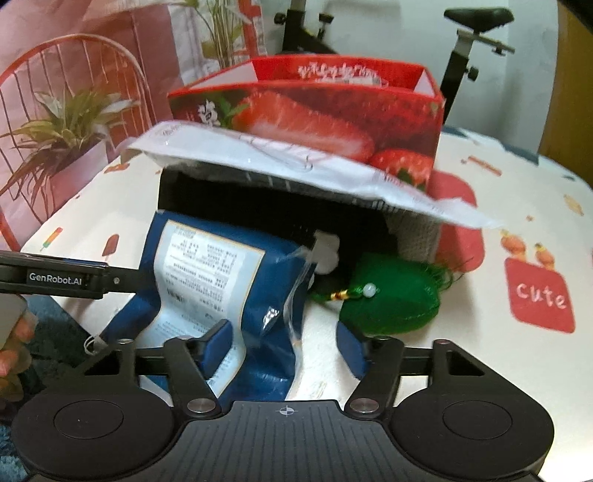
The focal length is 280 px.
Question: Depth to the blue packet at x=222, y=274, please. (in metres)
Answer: ~0.173 m

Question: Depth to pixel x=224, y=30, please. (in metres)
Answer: ~0.561 m

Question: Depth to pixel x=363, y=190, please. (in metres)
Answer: ~0.140 m

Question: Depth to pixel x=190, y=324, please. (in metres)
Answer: ~0.198 m

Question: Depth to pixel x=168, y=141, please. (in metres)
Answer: ~0.179 m

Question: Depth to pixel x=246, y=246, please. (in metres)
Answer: ~0.174 m

